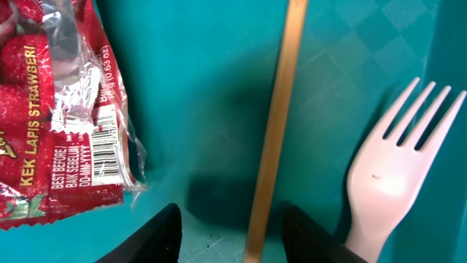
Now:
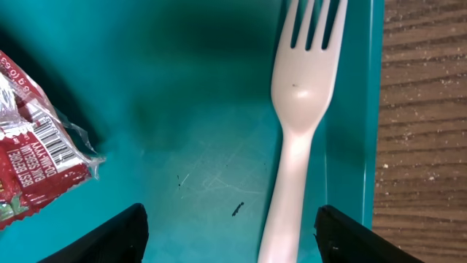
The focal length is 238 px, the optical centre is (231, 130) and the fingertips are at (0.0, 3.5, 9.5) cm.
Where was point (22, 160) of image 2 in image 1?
[64, 159]
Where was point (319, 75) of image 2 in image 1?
[405, 175]
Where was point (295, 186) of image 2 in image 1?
out of view
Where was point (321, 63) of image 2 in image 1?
[410, 164]
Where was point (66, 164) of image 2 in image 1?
[103, 180]
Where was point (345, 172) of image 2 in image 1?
out of view
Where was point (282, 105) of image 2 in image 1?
[357, 194]
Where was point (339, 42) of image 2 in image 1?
[436, 148]
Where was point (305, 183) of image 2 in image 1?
out of view
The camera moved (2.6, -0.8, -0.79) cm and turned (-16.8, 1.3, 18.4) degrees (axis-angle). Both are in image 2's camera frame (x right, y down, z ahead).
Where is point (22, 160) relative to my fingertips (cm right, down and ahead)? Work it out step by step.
Same point in image 1: (64, 159)
Lens distortion: small
Without the rotation = (64, 159) rotated by (16.8, -1.3, -18.4) degrees = (67, 142)
Disparity in x = 67 - 22 = 45 px
Pixels from centre = 67 - 231 = -164 px
Depth = (focal length × move right - pixels from centre × move ahead) / disparity = (238 × 2.6 - (-164) × (-0.79)) / 45 = (618.8 - 129.56) / 45 = 489.24 / 45 = 10.9 cm
Right of the camera = (x - centre x) × depth / focal length = (22 - 231) × 10.9 / 238 = -9.6 cm
Down from the camera = (y - centre y) × depth / focal length = (160 - 130) × 10.9 / 238 = 1.4 cm
Offset = (right, down, depth) - fingertips = (-9.6, 1.4, 10.9) - (0.0, 3.5, 9.5) = (-9.6, -2.1, 1.4) cm
Would the fingertips close on that exact spot? no
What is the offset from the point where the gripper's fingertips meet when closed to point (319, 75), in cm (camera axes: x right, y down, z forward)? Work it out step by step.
Same point in image 1: (405, 175)
Lens distortion: small
Without the rotation = (405, 175) rotated by (16.8, -1.3, -18.4) degrees = (395, 49)
Disparity in x = 395 - 319 = 76 px
Pixels from centre = 395 - 231 = 164 px
Depth = (focal length × move right - pixels from centre × move ahead) / disparity = (238 × 2.6 - 164 × (-0.79)) / 76 = (618.8 - (-129.56)) / 76 = 748.36 / 76 = 9.8 cm
Right of the camera = (x - centre x) × depth / focal length = (319 - 231) × 9.8 / 238 = 3.6 cm
Down from the camera = (y - centre y) × depth / focal length = (75 - 130) × 9.8 / 238 = -2.3 cm
Offset = (right, down, depth) - fingertips = (3.6, -2.3, 9.8) - (0.0, 3.5, 9.5) = (3.6, -5.8, 0.3) cm
Would the fingertips close on that exact spot? no
